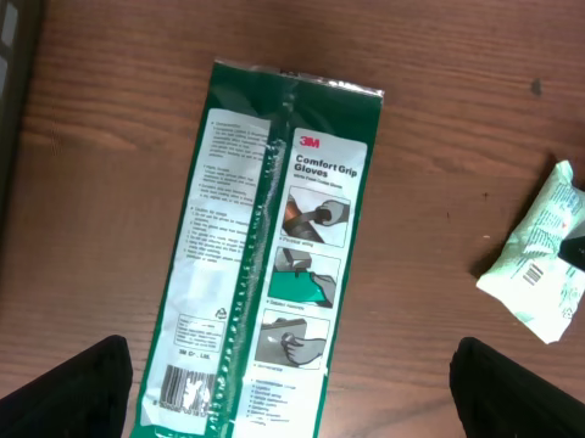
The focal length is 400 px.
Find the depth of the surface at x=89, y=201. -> 29.5 centimeters
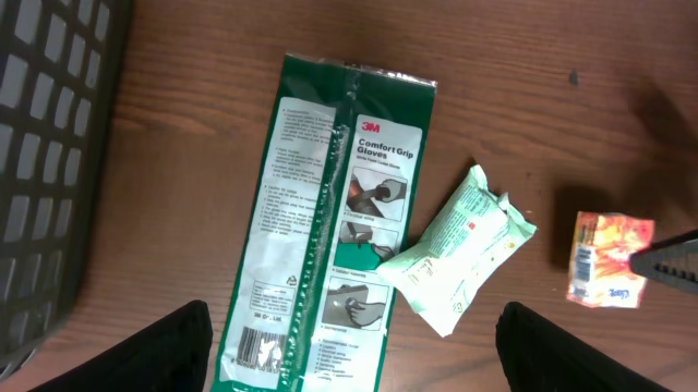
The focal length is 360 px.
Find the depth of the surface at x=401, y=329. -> 30.6 centimeters
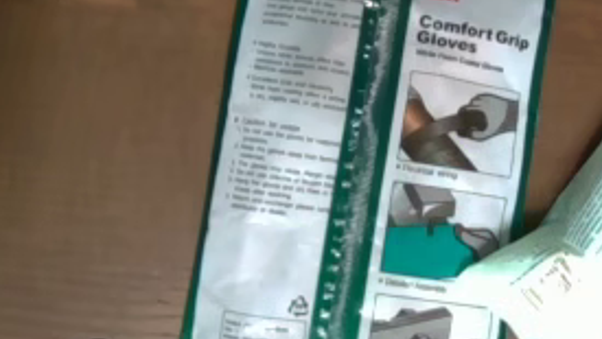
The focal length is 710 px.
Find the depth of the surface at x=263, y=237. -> 29.5 centimeters
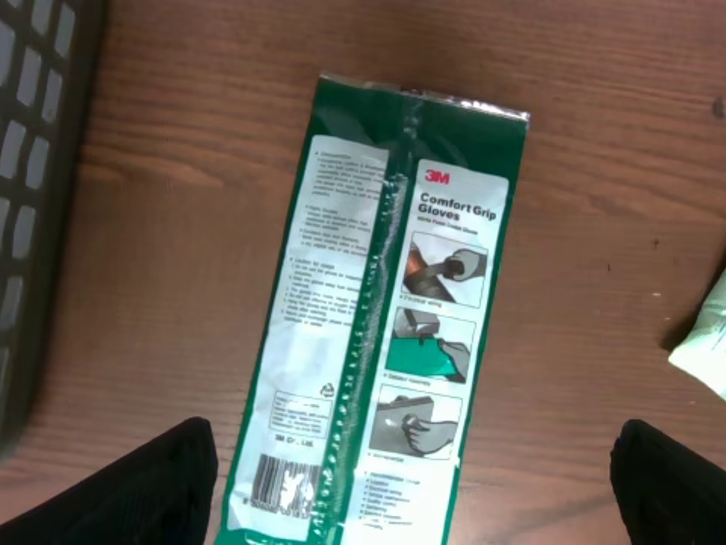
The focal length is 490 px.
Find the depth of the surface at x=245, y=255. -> 30.9 centimeters
